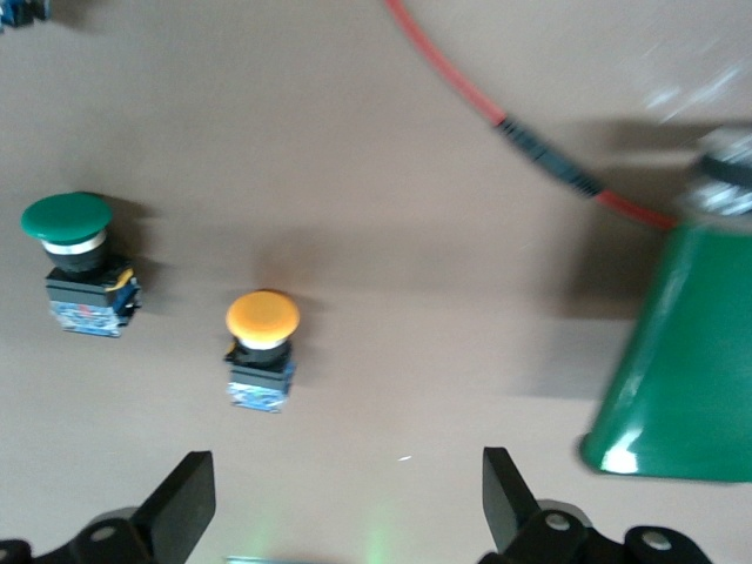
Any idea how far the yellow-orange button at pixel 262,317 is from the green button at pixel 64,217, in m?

0.110 metres

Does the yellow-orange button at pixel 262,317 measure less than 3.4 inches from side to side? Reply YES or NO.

YES

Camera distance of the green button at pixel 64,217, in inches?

8.9 inches

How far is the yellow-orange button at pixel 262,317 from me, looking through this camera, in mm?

257 millimetres

